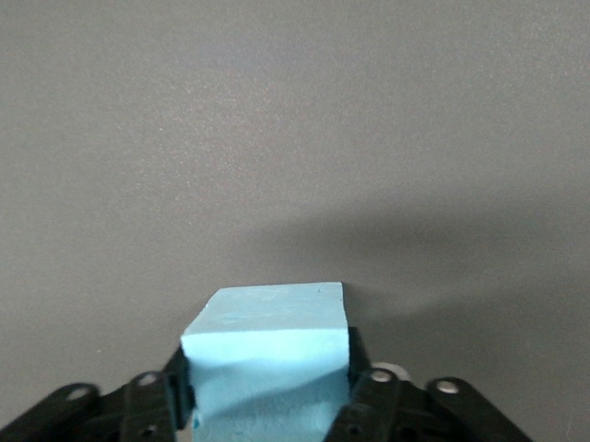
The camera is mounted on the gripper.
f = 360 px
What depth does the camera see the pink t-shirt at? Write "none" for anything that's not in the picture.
none

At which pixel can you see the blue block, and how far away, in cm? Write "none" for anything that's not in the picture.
x=267, y=354, 12.8 centimetres

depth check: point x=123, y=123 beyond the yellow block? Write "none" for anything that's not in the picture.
none

